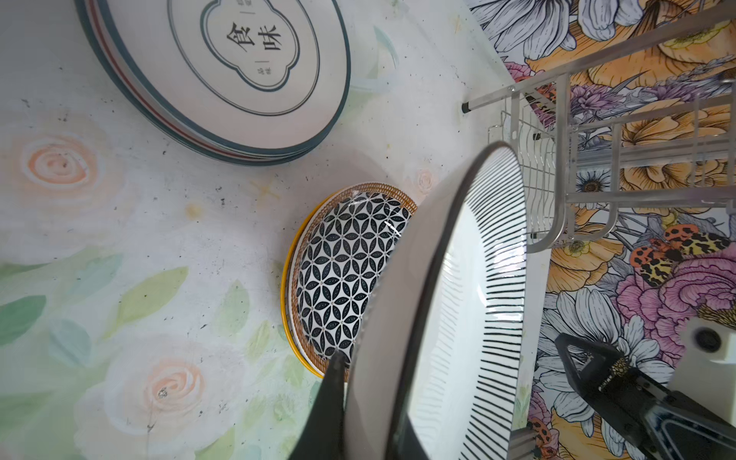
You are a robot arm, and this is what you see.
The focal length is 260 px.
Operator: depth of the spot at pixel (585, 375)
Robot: 309 millimeters
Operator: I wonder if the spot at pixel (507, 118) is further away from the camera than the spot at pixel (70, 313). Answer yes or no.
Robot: Yes
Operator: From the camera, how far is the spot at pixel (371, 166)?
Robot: 339 millimeters
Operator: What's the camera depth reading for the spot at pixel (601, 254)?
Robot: 700 millimeters
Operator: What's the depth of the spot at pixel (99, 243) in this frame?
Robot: 188 millimeters
